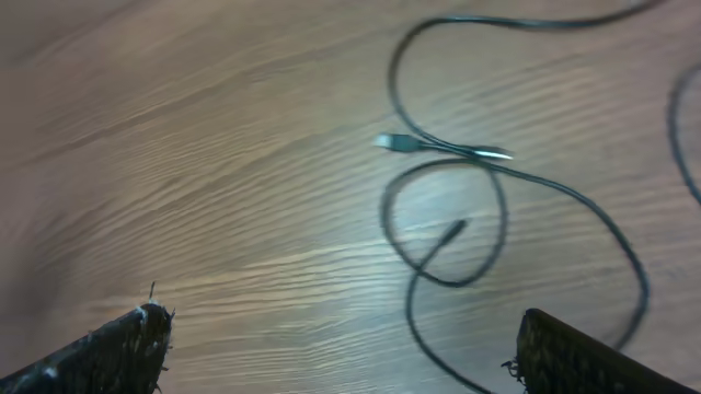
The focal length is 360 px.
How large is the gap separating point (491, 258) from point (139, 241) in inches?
15.44

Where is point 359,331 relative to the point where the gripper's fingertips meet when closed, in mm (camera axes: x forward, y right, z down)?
(249, 12, 97)

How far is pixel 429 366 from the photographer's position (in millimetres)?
323

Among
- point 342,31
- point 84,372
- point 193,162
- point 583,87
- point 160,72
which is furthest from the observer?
point 160,72

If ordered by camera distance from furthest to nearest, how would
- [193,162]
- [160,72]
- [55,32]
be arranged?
[55,32] > [160,72] > [193,162]

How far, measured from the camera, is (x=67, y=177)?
0.464 metres

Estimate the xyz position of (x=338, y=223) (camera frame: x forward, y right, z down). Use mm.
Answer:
(361, -9, 29)

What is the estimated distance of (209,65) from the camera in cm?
42.4

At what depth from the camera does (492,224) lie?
32.3cm

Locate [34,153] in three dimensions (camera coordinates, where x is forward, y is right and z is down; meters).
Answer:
(0.485, -0.431, -0.057)

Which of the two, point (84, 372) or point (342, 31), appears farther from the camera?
point (342, 31)

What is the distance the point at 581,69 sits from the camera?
317mm

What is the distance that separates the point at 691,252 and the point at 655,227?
3.0 cm

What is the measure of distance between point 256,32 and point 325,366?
373mm

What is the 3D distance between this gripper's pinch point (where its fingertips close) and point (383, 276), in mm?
255

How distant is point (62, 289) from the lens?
446 mm

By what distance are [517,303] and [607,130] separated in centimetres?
17.0

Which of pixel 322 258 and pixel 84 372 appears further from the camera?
pixel 322 258

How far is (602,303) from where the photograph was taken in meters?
0.294

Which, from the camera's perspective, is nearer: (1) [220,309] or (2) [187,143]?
(1) [220,309]

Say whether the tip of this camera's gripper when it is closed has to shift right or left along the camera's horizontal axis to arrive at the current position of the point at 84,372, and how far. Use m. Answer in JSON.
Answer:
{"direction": "left", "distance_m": 0.047}

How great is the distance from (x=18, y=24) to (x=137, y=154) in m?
0.307

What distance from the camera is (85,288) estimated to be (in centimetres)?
43.6

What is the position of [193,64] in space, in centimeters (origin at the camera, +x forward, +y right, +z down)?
(43.0, -18.8, -16.0)

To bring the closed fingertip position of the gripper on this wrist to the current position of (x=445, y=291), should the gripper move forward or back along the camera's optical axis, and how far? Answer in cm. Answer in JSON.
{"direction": "forward", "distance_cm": 23.2}

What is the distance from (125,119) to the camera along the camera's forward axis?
449 mm

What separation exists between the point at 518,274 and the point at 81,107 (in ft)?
1.850
